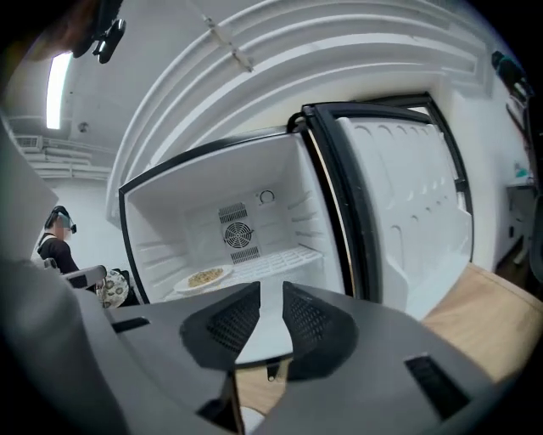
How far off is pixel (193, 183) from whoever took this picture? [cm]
25.5
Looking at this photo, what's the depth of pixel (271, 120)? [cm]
81.5
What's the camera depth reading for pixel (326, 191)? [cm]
20.7
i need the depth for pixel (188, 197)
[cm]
31.0
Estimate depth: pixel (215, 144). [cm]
19.7
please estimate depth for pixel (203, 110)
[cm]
72.9
